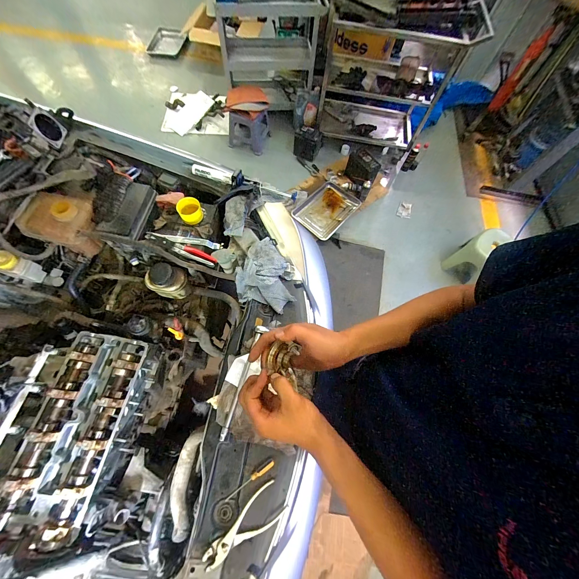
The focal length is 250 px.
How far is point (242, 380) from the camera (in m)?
0.633
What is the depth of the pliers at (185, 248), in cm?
75.8
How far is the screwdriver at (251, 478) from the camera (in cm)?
59.6
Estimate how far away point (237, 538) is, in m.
0.549
